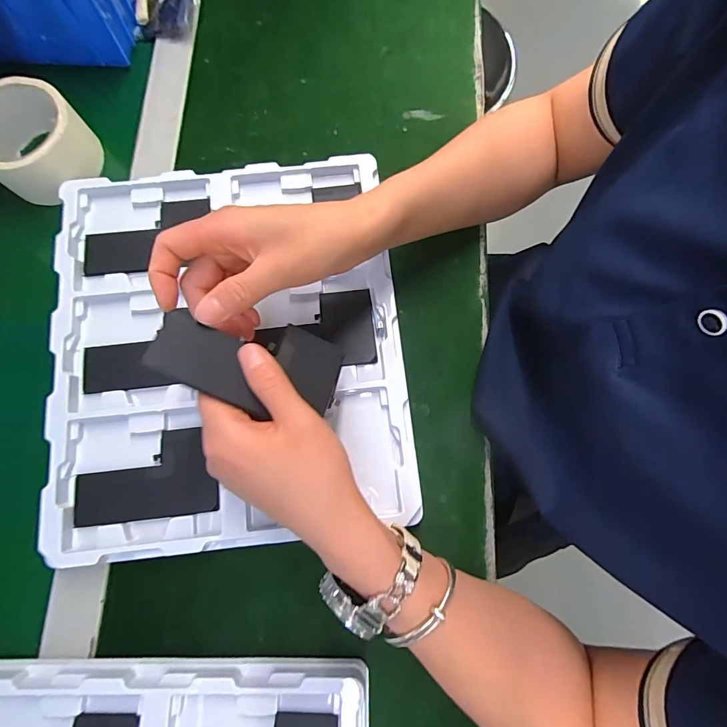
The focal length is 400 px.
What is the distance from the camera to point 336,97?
15.88 inches

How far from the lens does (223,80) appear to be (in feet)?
1.362

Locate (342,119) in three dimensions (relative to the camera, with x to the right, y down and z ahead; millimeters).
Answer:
(-21, -240, 397)

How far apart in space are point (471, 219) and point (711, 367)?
21.5 centimetres

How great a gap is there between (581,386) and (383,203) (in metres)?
0.169

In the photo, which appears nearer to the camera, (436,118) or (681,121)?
(681,121)

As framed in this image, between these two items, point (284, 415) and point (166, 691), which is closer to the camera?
point (284, 415)

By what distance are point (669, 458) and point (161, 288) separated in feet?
0.950

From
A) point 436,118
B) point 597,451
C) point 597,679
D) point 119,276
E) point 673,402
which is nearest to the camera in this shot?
point 673,402

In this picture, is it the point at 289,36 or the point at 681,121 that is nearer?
the point at 681,121

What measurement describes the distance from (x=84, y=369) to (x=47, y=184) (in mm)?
194

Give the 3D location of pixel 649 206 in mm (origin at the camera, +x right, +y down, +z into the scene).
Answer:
(148, -81, 209)

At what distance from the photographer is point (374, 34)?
42.4 cm

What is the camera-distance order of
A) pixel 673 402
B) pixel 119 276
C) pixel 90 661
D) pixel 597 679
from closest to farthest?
pixel 673 402
pixel 597 679
pixel 90 661
pixel 119 276

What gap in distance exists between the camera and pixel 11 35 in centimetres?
39.0

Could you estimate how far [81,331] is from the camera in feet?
1.102

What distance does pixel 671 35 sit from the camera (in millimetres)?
223

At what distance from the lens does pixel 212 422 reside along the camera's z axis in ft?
0.728

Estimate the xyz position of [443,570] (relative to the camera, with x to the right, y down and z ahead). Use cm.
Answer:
(5.2, 13.4, 26.1)

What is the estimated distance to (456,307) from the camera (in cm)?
35.9

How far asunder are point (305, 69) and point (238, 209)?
0.275 meters

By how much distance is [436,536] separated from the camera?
12.44 inches

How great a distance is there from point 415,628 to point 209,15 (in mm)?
589
